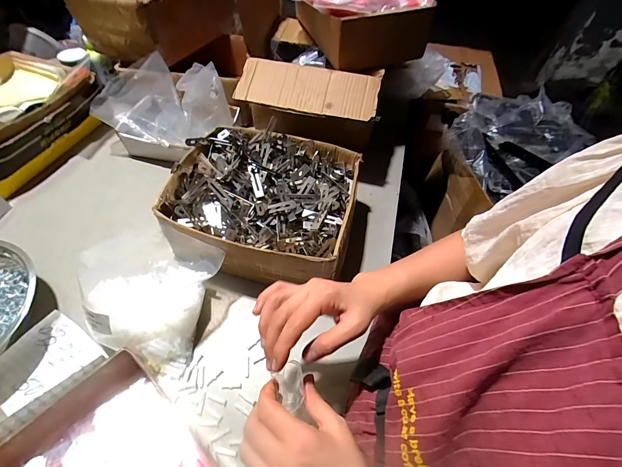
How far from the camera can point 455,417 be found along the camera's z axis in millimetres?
222

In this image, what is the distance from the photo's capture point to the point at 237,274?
55.8 centimetres

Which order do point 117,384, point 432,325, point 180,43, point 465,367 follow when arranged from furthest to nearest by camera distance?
1. point 180,43
2. point 117,384
3. point 432,325
4. point 465,367

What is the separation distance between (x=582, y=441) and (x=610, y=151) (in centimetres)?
18.8

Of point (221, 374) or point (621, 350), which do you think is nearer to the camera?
point (621, 350)

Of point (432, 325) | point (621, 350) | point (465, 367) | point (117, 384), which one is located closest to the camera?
point (621, 350)

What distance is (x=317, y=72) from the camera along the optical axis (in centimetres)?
65.6

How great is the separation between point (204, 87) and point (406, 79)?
617 mm

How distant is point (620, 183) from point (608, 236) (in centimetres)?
3.7

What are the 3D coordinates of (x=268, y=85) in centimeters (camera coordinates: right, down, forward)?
(-8.5, -30.0, 62.7)

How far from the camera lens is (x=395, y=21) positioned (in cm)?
66.8

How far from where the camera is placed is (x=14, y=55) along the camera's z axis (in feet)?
2.341

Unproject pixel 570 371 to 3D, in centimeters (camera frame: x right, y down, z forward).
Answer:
(15.3, 8.1, 18.1)

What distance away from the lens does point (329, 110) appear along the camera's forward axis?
62.0 cm

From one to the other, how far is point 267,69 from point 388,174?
36.4 cm

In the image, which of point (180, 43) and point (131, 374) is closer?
point (131, 374)

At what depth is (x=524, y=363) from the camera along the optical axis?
0.666ft

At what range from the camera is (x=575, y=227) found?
0.207 metres

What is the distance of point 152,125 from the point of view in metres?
0.725

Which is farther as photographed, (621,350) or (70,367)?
(70,367)

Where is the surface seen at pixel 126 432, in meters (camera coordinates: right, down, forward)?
(-0.241, 0.259, 0.403)

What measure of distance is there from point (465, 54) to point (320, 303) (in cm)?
162.5

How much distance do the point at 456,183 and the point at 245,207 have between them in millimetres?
656
